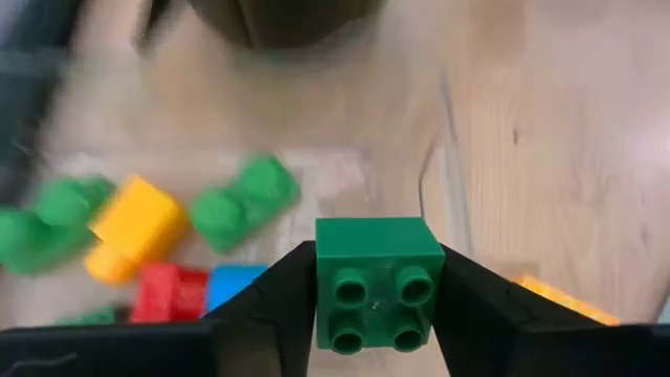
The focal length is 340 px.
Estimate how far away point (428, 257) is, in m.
0.086
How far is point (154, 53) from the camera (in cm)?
25.2
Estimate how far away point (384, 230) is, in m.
0.096
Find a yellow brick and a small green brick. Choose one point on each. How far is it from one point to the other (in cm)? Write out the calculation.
Yellow brick: pixel (140, 225), depth ≈ 18.3 cm
Small green brick: pixel (380, 254), depth ≈ 8.5 cm
Gap across the image ≈ 11.8 cm
Depth gap = 18.3 − 8.5 = 9.8 cm
Straight-line distance = √(gap across the image² + depth gap²) = √(11.8² + 9.8²) = 15.3 cm
